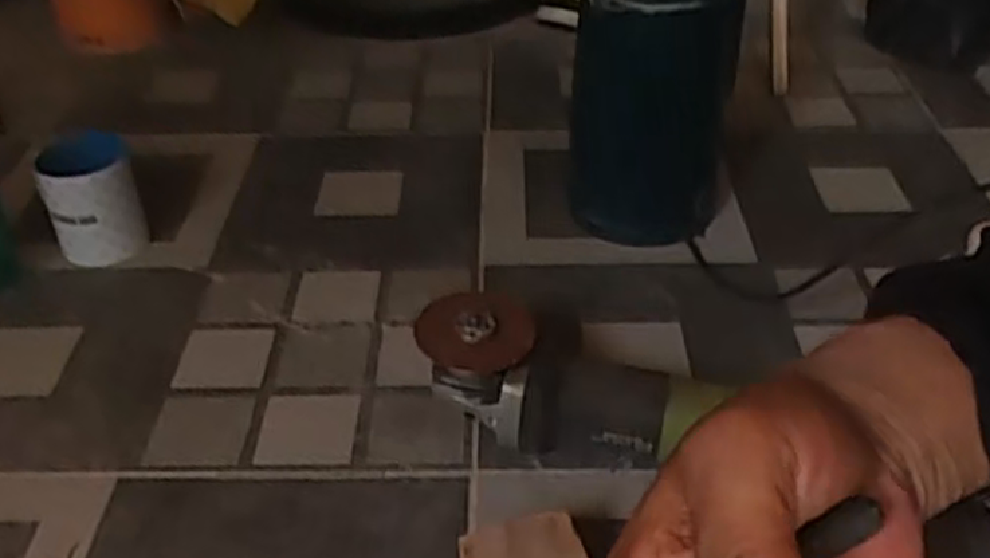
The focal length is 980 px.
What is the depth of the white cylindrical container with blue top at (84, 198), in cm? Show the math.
Edge pixels: (72, 134), (108, 266)
Real size ≈ 12.8 cm
Size in the image = √((108 - 72)² + (266 - 134)²) = 137 px
Depth = focal length × real size / size in the image = 980 × 12.8 / 137 = 91.6 cm
